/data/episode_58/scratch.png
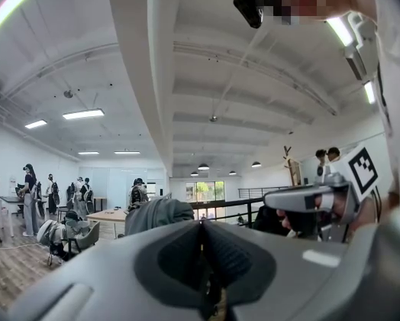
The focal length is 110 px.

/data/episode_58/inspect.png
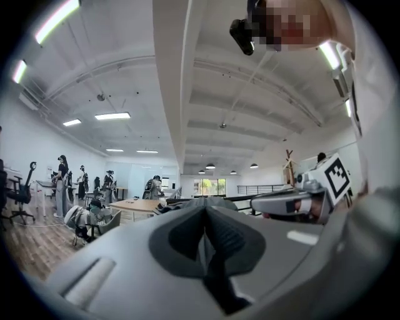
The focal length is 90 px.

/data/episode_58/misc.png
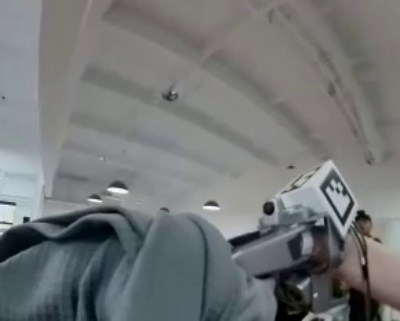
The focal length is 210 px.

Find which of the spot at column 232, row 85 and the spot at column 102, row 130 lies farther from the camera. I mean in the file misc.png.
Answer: the spot at column 102, row 130
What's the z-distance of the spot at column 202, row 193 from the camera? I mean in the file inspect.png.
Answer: The spot at column 202, row 193 sits about 5.79m away.
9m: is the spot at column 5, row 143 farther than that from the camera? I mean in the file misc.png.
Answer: nope
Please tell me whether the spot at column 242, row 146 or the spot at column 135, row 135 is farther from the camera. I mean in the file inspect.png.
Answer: The spot at column 242, row 146.
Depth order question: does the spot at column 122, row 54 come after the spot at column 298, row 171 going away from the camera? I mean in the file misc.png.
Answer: nope
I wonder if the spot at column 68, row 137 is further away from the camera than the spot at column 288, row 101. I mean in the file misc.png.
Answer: yep
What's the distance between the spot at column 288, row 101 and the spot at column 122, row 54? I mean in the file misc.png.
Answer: The distance is about 2.84m.
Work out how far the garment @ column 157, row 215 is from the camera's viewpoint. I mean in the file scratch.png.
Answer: Its depth is about 0.33m.
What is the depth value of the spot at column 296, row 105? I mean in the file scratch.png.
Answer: About 3.17m from the camera.
